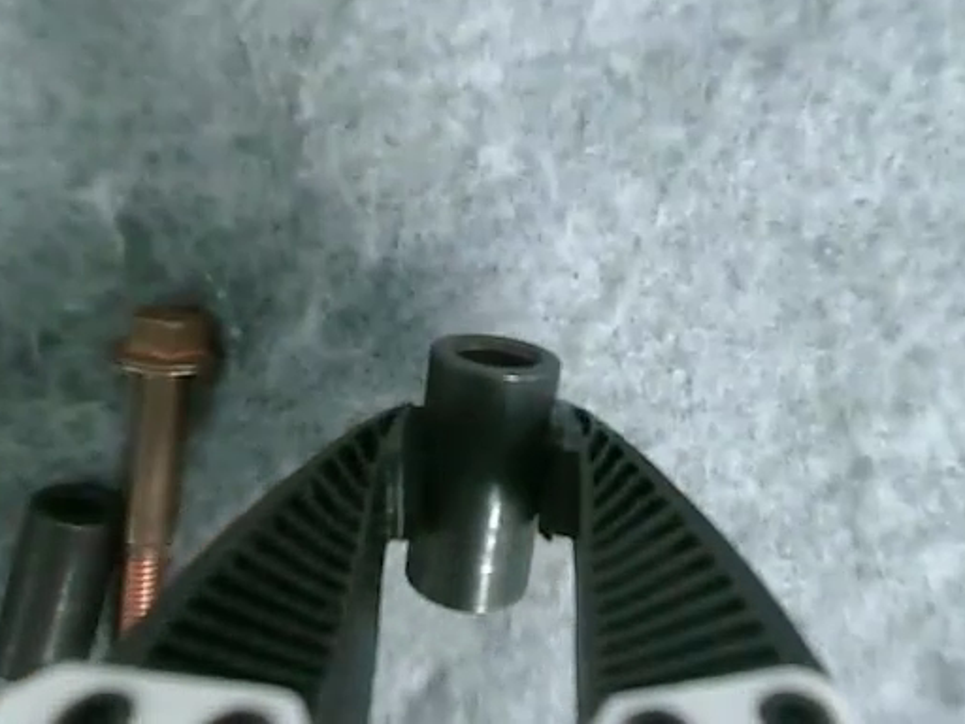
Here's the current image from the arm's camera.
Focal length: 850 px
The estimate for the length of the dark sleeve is 3.7 cm.
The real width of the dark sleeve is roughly 1.9 cm.
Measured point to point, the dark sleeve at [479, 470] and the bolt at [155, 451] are 8.1 cm apart.
